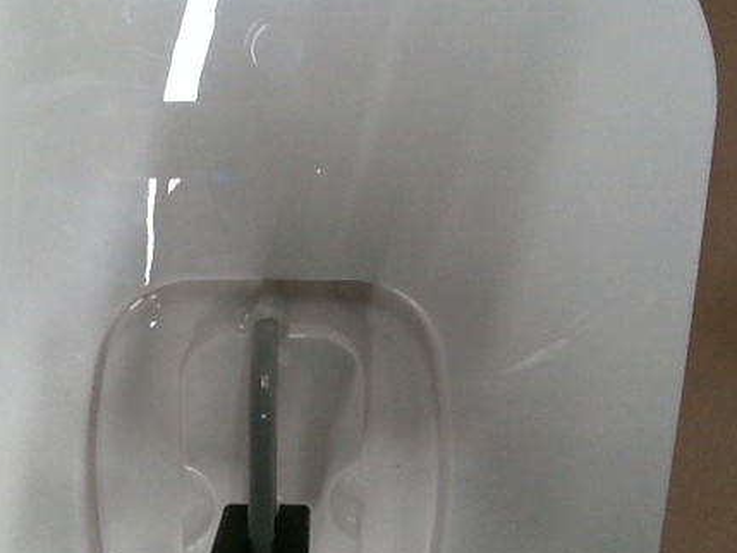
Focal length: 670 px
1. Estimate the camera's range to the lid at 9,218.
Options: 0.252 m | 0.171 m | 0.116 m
0.171 m
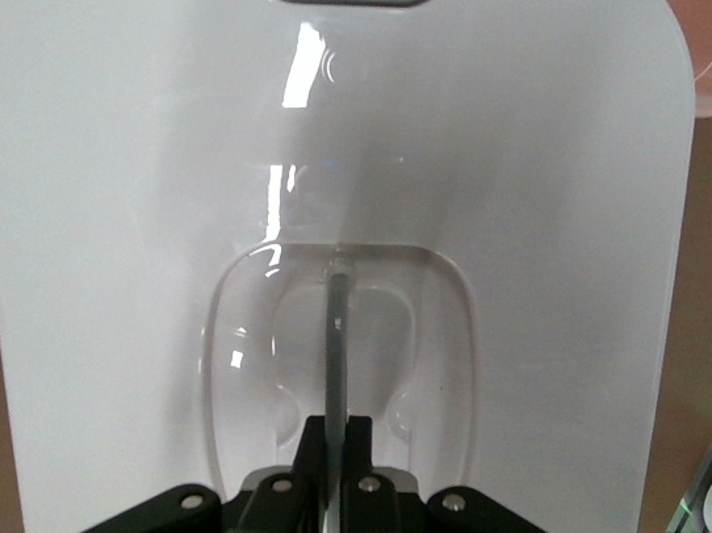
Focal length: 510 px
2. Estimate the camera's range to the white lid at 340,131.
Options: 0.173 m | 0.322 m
0.173 m
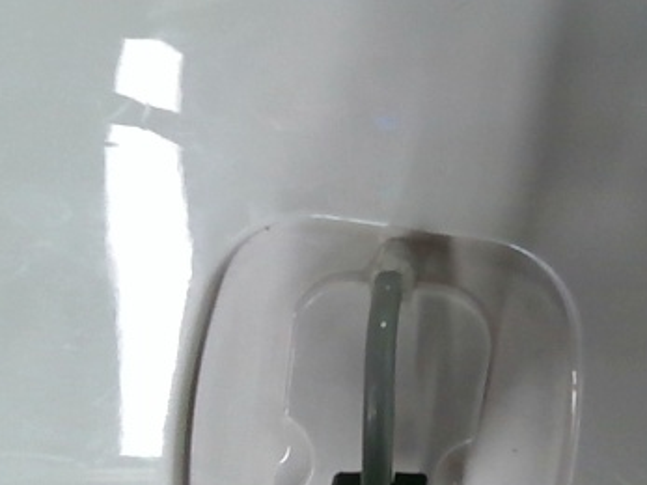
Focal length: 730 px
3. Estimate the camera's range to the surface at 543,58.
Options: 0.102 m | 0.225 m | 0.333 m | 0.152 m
0.225 m
